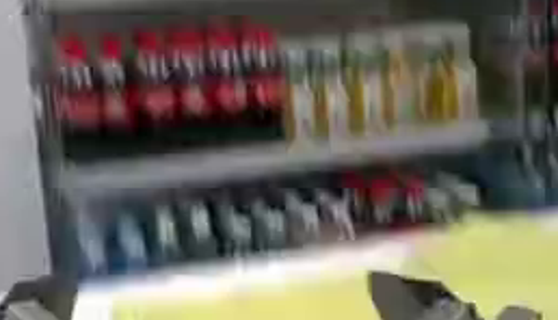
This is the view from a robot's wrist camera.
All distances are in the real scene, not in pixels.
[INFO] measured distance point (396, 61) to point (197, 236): 54 cm.
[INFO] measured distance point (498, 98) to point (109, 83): 80 cm.
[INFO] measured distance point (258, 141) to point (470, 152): 51 cm.
